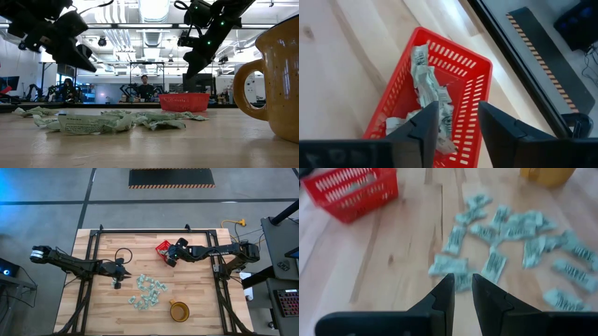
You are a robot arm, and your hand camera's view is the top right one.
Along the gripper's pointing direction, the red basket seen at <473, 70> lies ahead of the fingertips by 4.8 inches.
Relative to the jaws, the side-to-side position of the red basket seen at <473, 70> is 1.0 inches right.
